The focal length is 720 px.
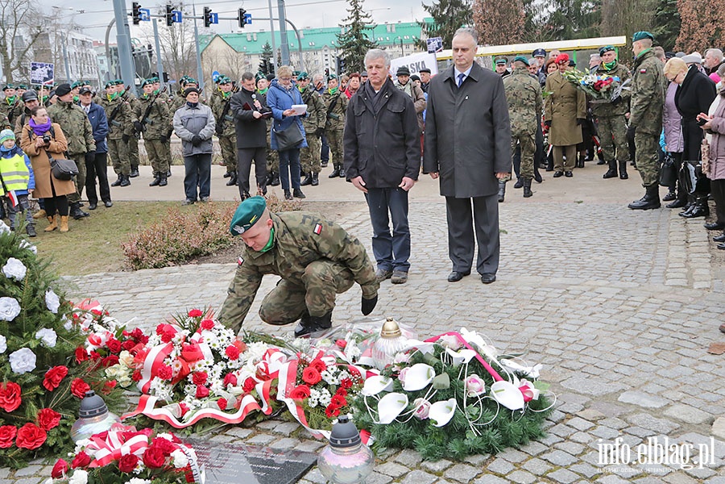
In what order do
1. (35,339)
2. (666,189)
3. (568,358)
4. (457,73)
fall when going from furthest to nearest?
1. (666,189)
2. (457,73)
3. (568,358)
4. (35,339)

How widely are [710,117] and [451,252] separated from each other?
129 inches

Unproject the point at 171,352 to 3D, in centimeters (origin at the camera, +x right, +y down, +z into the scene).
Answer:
(-121, 70, 458)

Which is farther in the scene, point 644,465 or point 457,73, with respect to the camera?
point 457,73

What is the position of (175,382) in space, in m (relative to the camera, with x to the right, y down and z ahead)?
(-1.16, 0.87, 4.50)

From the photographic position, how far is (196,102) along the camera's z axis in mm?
12500

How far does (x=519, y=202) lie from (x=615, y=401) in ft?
23.9

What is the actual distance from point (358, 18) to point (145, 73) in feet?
51.3

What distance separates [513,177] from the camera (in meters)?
14.2

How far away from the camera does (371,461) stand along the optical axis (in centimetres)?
326

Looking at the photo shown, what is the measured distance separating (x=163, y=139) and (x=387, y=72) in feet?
30.5

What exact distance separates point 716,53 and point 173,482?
31.2ft

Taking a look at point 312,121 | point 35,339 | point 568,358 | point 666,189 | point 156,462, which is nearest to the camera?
point 156,462

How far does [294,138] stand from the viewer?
12.1m

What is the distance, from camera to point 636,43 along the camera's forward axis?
10.1 m

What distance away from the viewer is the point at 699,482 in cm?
332

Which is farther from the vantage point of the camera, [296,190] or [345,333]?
[296,190]

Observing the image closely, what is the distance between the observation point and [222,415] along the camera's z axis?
421 cm

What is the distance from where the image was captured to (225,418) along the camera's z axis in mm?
4203

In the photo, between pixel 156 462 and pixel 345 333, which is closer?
pixel 156 462

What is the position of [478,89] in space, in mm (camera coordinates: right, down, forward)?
(1086, -1416, 6754)

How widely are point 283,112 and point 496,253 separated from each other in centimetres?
592

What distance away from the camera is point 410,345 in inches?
165
